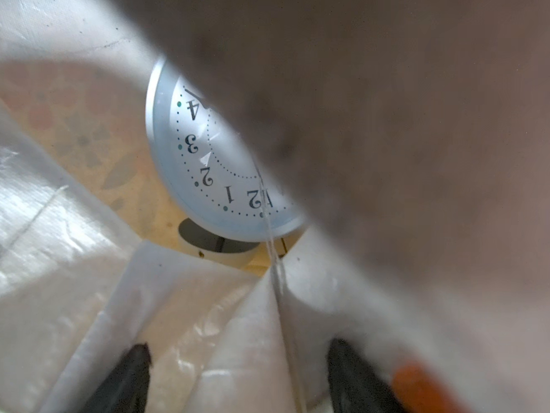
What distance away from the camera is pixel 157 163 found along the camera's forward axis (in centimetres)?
15.1

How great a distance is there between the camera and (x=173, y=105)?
0.15m

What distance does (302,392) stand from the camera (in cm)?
9.9

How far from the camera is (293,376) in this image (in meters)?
0.10

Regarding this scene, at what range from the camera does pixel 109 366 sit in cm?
10.5

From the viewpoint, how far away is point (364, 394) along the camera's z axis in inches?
3.00

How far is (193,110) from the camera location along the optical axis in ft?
0.50

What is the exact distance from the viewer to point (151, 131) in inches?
5.84
